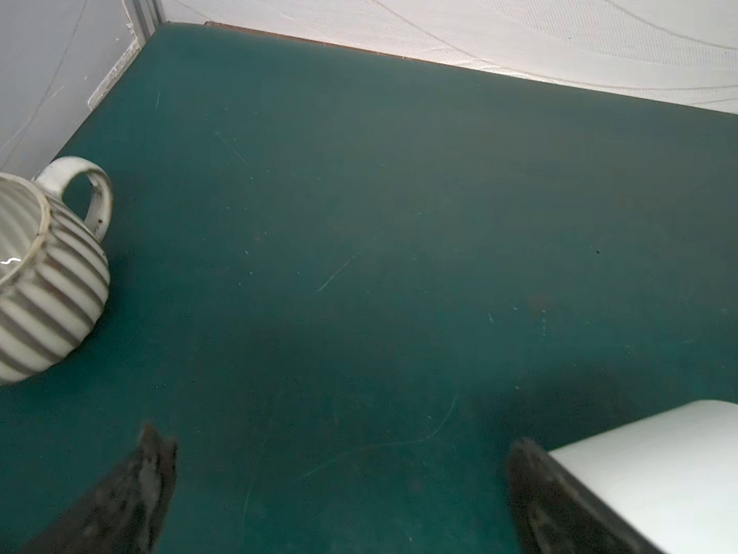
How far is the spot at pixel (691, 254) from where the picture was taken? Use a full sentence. The spot at pixel (691, 254) sits 31.8 cm from the camera.
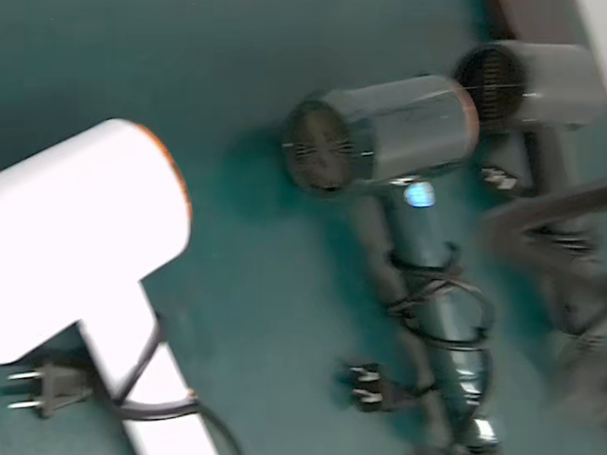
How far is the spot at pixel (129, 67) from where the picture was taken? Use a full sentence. The spot at pixel (129, 67) sits 34.0 cm from the camera.
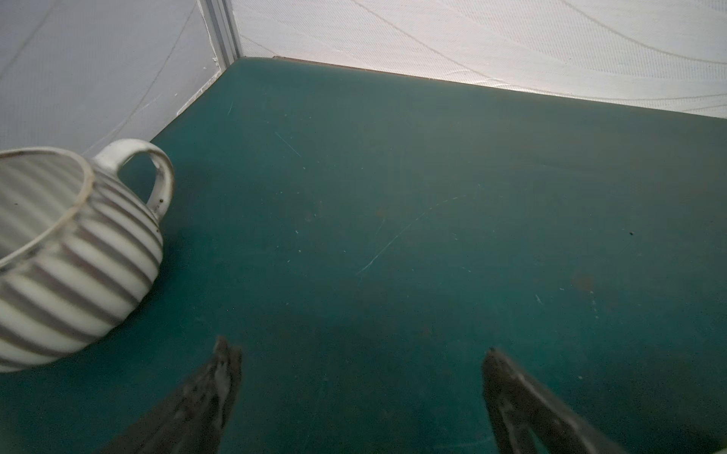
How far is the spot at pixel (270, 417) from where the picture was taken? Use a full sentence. The spot at pixel (270, 417) sits 13.3 cm from the camera.
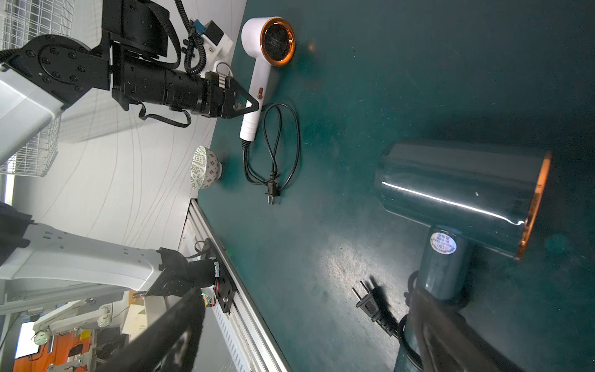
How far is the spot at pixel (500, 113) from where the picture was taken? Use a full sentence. The spot at pixel (500, 113) sits 20.1 cm from the camera.
